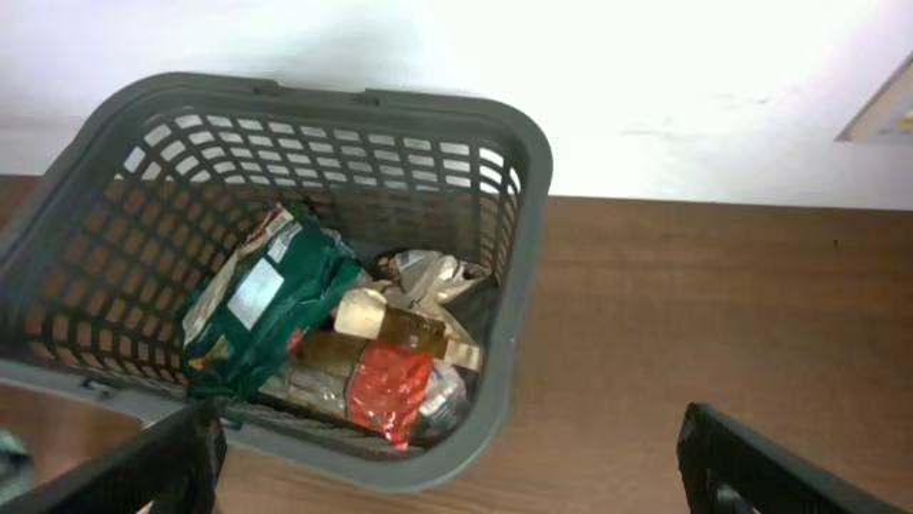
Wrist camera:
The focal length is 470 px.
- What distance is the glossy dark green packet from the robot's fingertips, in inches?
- Roughly 15.0 inches.
